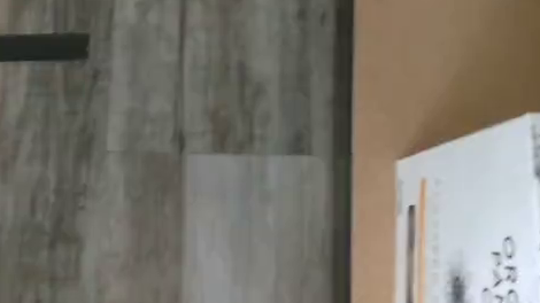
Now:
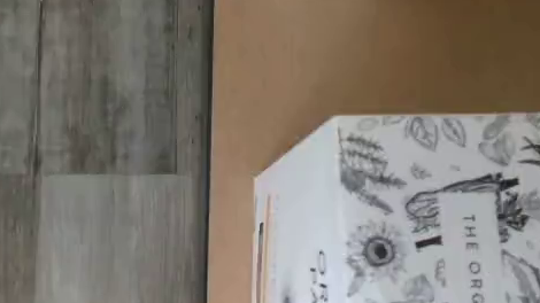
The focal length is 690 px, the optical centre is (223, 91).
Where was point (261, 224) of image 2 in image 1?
[411, 206]
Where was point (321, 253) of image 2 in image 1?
[508, 239]
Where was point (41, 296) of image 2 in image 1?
[189, 265]
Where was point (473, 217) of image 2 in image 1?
out of view
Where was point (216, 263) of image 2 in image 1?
[361, 241]
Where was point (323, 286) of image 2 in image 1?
[510, 268]
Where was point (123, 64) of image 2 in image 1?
[259, 50]
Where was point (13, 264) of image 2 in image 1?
[162, 235]
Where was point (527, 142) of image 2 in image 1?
out of view
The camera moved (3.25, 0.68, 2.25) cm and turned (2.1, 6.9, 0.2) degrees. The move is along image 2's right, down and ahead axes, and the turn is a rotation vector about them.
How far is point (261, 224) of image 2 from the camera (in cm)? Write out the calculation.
In image 1: (411, 206)
Lens distortion: small
Corrected for the turn = (411, 206) rotated by (-2.1, -6.9, -0.2) degrees = (326, 228)
Parallax in x = 326 - 261 = 65 px
Pixels from centre = 326 - 223 = 103 px
Depth = (focal length × move right - pixels from centre × move ahead) / parallax = (690 × 3.25 - 103 × 2.25) / 65 = (2242.5 - 231.75) / 65 = 2010.75 / 65 = 30.9 cm
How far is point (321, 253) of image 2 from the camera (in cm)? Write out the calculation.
In image 1: (508, 239)
Lens distortion: small
Corrected for the turn = (508, 239) rotated by (-2.1, -6.9, -0.2) degrees = (417, 258)
Parallax in x = 417 - 321 = 96 px
Pixels from centre = 417 - 223 = 194 px
Depth = (focal length × move right - pixels from centre × move ahead) / parallax = (690 × 3.25 - 194 × 2.25) / 96 = (2242.5 - 436.5) / 96 = 1806 / 96 = 18.8 cm
